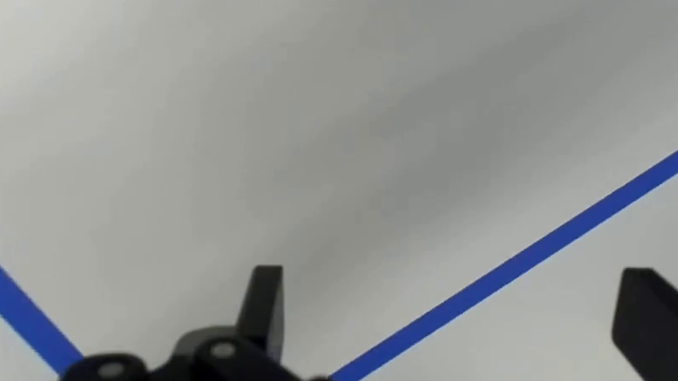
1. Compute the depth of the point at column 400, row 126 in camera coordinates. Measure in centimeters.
48.9
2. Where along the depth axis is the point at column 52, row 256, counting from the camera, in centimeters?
43.6
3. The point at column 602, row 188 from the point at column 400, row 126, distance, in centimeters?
21.4
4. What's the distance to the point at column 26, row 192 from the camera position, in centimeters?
41.8
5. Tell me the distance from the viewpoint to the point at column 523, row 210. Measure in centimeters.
55.2
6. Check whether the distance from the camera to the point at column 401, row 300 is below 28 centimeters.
no
